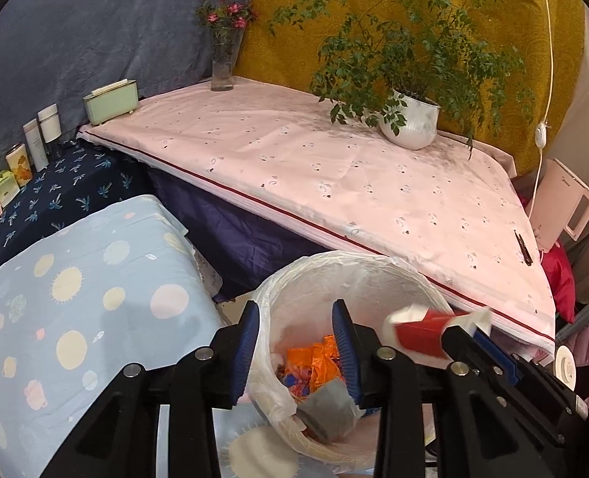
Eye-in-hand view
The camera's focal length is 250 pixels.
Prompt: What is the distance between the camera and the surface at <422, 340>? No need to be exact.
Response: The surface at <422, 340> sits about 15 centimeters away.

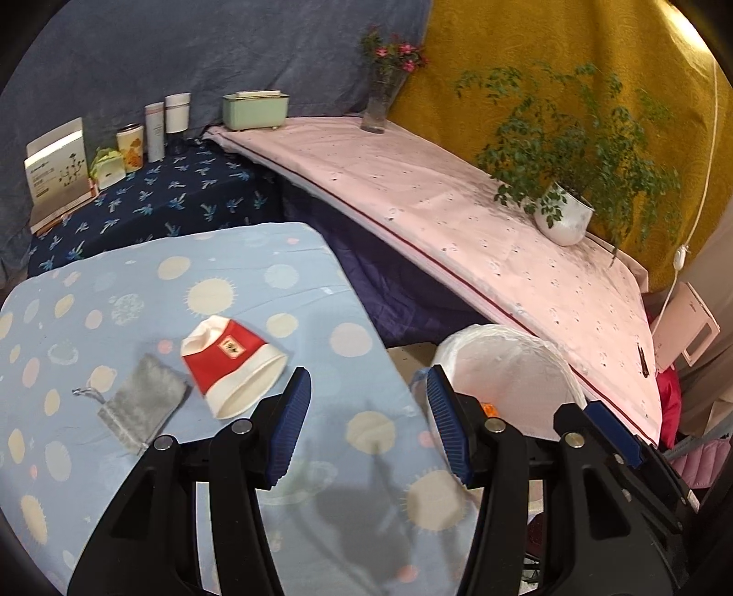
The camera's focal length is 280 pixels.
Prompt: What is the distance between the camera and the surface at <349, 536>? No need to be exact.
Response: The surface at <349, 536> sits about 17 centimeters away.

